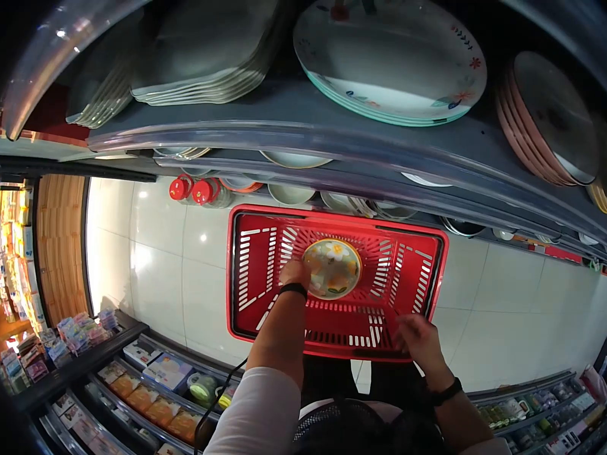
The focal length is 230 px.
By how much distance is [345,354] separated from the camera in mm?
468

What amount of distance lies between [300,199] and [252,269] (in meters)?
0.47

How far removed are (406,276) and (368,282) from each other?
17.5 centimetres

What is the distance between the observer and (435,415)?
0.28 metres

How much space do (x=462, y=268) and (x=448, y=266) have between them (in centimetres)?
9.9

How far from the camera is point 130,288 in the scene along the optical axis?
5.231ft

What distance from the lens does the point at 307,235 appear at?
2.415 feet

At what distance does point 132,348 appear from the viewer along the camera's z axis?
122.5 centimetres

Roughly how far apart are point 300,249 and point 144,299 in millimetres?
1616

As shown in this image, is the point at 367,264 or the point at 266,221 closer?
the point at 266,221

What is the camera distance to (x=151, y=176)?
144.8 centimetres

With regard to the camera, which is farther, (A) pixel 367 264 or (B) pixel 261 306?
(A) pixel 367 264

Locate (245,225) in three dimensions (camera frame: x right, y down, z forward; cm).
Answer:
(-13.8, -0.5, 54.1)

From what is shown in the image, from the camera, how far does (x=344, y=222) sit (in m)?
0.47

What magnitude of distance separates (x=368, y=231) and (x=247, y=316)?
17.03 inches

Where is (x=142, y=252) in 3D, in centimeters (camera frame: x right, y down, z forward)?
(-127.0, 17.6, 150.7)

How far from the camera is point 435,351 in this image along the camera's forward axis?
312 mm

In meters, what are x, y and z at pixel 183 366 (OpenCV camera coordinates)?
(-0.867, 0.937, 1.254)

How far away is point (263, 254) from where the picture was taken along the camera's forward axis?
0.65 metres

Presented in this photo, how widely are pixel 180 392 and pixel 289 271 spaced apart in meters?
1.36
